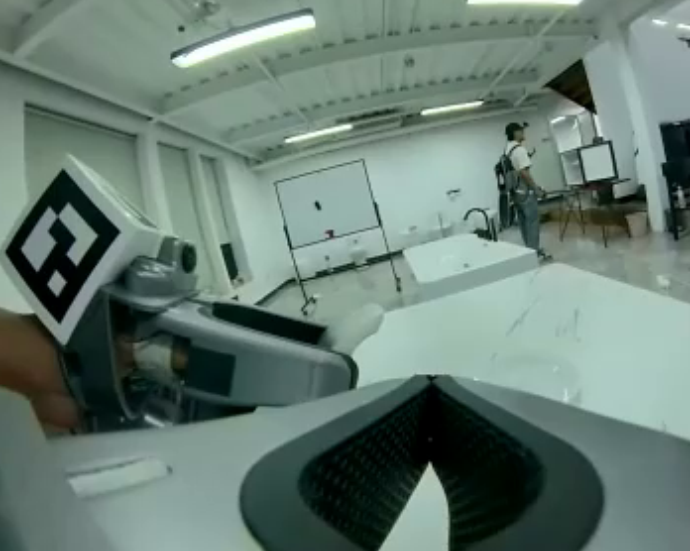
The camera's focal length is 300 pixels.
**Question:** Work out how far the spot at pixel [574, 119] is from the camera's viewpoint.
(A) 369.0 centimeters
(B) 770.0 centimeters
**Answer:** (A)

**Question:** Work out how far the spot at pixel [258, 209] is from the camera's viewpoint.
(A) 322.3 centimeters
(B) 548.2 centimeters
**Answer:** (B)

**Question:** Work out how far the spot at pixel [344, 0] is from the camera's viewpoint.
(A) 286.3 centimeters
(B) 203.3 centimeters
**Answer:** (B)

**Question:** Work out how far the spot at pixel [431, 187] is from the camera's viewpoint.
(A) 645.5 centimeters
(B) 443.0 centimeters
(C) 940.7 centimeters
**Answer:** (B)

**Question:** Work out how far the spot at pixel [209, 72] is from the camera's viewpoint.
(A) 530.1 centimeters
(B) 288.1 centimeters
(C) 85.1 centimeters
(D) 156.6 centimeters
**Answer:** (B)

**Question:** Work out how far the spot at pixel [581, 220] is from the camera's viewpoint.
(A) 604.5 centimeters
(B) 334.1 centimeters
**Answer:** (B)

